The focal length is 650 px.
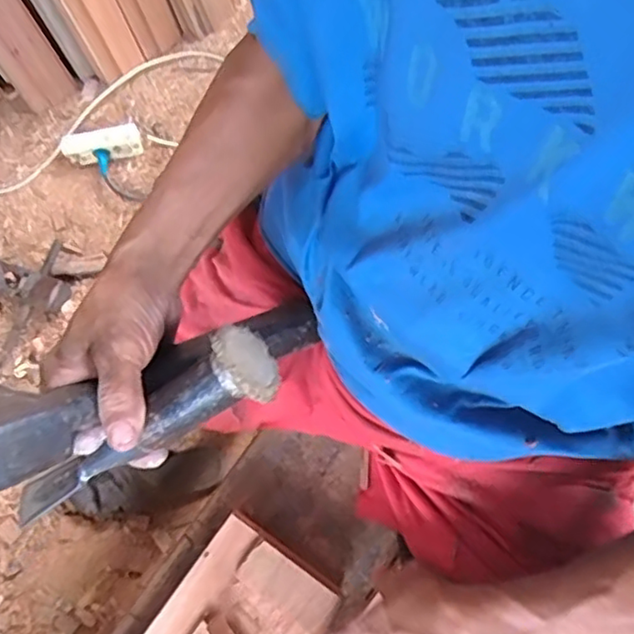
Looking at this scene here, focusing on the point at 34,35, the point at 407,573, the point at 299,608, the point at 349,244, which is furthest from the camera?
the point at 34,35

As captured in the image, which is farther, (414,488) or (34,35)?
(34,35)

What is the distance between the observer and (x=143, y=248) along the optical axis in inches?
17.14

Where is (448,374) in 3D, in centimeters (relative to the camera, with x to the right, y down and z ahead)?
(9.7, 4.3, 47.6)

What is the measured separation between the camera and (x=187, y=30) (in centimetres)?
146.2

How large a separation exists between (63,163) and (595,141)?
1.308 m

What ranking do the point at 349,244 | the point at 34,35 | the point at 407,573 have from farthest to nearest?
the point at 34,35
the point at 407,573
the point at 349,244

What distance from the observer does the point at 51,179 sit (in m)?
1.357

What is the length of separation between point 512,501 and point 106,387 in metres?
0.319

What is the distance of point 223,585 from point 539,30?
20.18 inches

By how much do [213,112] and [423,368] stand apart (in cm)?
23.7

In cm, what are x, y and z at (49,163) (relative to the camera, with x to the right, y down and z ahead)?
(-56.7, -32.5, 137.1)

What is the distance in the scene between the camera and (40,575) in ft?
3.854

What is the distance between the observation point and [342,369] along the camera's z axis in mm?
525

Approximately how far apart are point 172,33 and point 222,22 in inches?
4.61

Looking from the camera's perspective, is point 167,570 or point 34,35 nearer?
point 167,570

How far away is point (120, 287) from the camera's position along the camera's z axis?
411 mm

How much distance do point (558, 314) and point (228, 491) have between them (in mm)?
406

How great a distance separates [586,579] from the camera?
16.50 inches

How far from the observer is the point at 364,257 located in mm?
418

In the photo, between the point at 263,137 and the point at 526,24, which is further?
the point at 263,137

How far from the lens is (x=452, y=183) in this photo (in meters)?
0.338

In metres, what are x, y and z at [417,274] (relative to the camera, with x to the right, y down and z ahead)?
(0.062, -0.026, 0.399)
